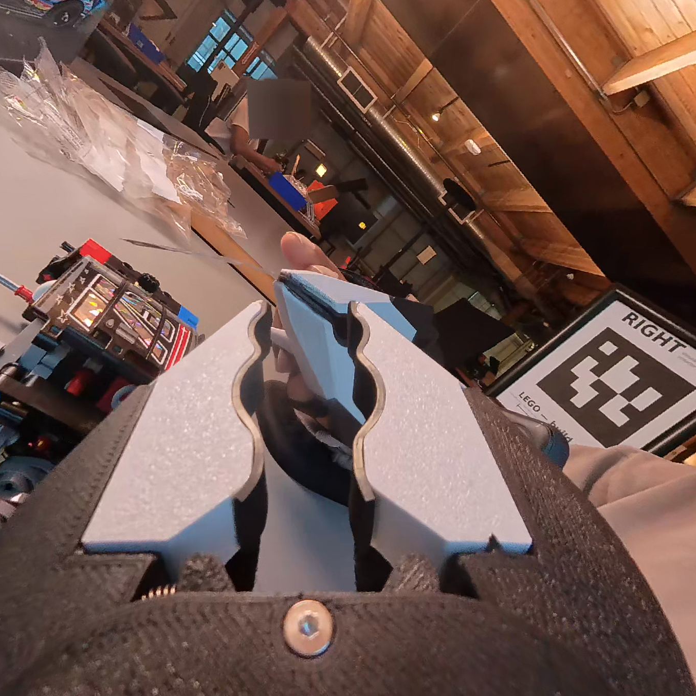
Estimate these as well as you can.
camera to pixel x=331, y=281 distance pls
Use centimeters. That's 17.5 centimeters.
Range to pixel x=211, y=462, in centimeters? I'd estimate 7.4 centimeters.
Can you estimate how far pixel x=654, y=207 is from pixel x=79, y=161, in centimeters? It comes to 469.5 centimeters.
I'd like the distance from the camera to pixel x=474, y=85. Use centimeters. I'd say 399.6 centimeters.
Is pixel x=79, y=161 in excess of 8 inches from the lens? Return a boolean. True
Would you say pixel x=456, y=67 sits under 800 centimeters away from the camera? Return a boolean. True
